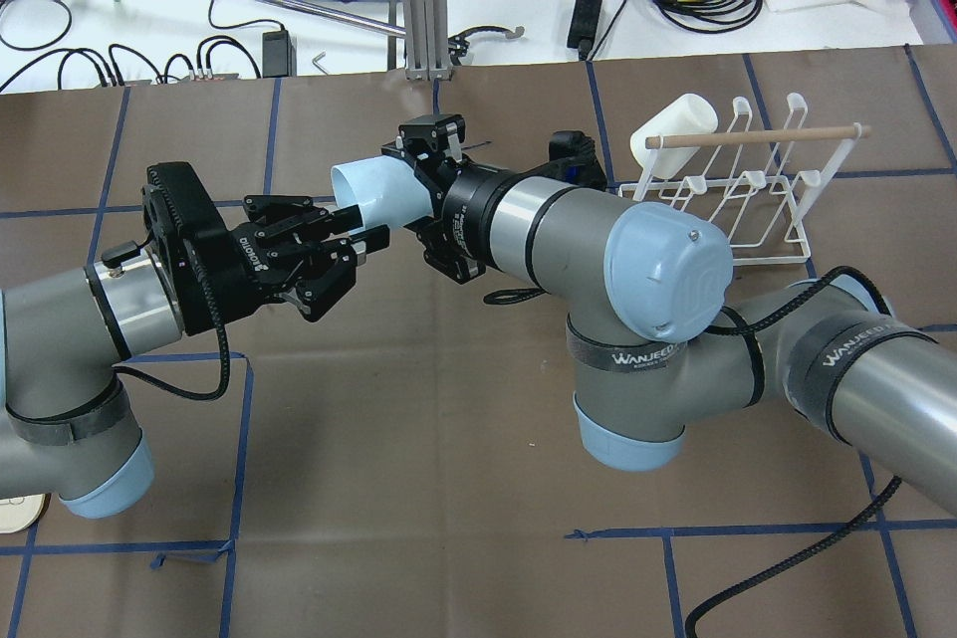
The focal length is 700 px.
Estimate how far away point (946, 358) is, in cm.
37.9
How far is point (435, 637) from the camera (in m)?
0.743
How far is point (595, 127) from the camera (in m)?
1.013
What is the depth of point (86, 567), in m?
0.794
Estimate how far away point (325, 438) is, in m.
0.842
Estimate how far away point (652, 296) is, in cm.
39.2
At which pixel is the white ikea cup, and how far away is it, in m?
(686, 113), 0.817 m
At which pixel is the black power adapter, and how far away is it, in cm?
(279, 54), 120.2 cm
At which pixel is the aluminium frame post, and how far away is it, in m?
(426, 21), 0.971 m
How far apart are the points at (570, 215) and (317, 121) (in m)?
0.710
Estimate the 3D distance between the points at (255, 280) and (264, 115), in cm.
61.5
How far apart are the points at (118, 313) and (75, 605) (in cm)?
45.4
